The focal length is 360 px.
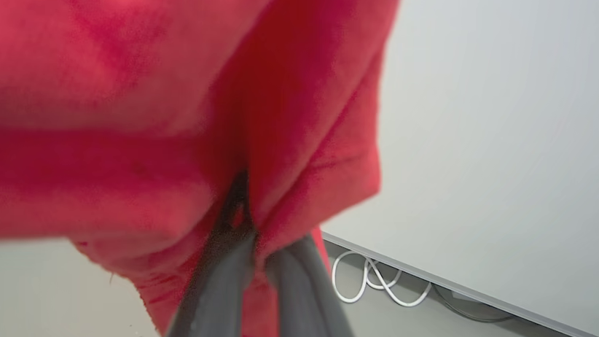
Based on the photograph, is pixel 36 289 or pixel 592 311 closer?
pixel 592 311

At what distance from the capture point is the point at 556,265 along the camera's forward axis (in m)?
0.61

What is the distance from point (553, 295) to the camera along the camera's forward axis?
627 millimetres

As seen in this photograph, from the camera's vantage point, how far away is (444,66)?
22.36 inches

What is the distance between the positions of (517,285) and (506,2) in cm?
46.5

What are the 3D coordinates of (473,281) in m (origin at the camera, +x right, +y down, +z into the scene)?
(0.319, 0.208, 0.690)

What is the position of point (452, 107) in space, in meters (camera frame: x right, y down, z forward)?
(0.241, -0.097, 0.587)

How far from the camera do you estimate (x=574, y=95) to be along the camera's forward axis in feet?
1.66

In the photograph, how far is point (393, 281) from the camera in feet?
2.63

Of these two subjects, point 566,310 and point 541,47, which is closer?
point 541,47

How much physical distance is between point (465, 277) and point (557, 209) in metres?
0.20

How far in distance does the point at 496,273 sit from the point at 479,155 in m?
0.22

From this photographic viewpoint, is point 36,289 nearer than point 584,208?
No

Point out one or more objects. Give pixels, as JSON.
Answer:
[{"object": "cloth", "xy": [267, 122]}]

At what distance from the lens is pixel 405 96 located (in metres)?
0.62

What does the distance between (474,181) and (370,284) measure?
0.32 metres

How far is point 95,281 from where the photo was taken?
749 millimetres

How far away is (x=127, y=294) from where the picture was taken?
0.72 metres
